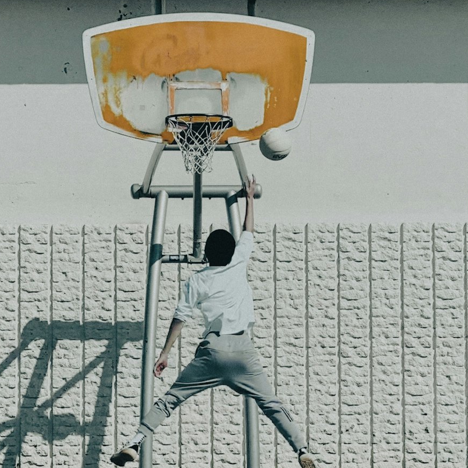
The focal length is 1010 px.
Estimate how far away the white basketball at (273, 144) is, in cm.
810.9
